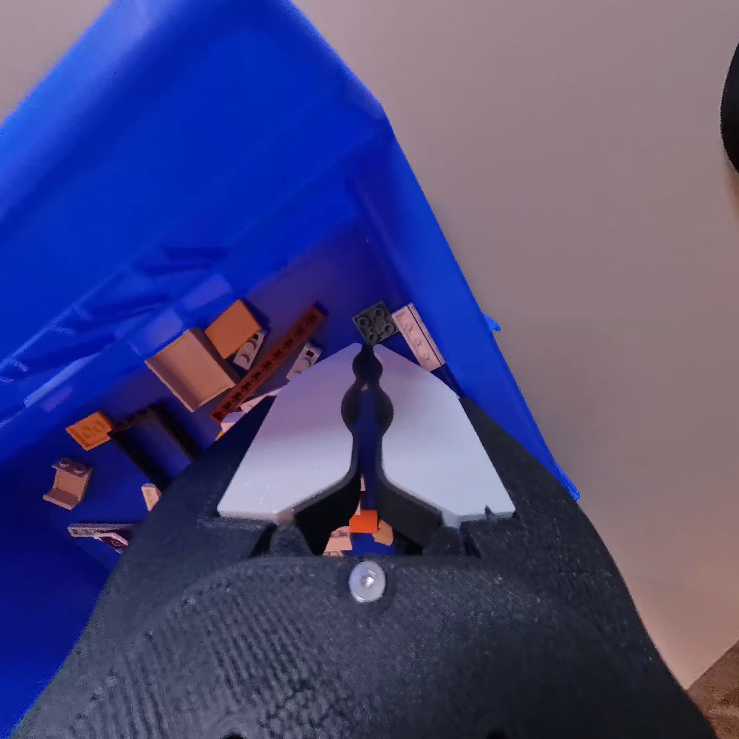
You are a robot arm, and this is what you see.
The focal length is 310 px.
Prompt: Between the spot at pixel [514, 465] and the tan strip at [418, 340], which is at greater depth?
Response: tan strip at [418, 340]

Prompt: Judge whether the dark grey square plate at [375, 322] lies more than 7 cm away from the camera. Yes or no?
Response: Yes

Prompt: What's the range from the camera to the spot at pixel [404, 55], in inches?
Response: 4.2

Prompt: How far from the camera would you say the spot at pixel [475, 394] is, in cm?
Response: 10.0

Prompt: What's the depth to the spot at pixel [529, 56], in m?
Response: 0.106

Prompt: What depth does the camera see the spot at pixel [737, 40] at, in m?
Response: 0.102

